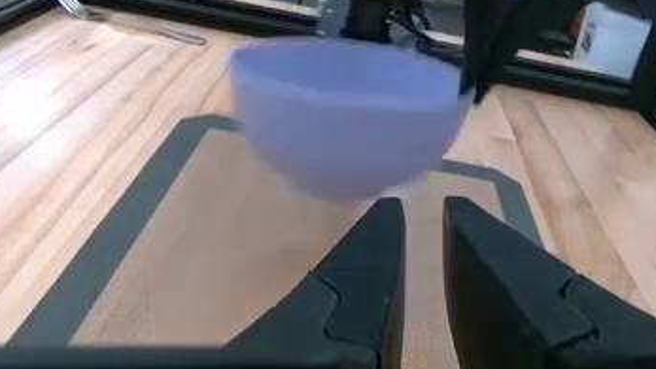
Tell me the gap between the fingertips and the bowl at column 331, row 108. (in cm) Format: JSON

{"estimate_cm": 20.5}

